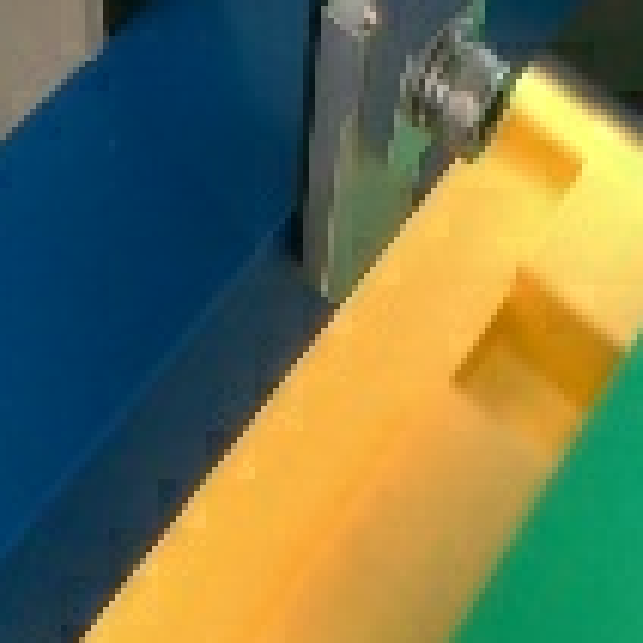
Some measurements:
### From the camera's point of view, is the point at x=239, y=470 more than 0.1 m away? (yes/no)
yes

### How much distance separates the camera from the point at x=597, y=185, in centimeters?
around 25.8 cm

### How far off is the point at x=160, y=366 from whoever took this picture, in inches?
around 4.8 in

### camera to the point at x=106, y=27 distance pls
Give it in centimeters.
around 14.6 cm

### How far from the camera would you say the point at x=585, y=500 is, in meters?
around 0.187 m

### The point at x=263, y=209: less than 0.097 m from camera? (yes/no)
no

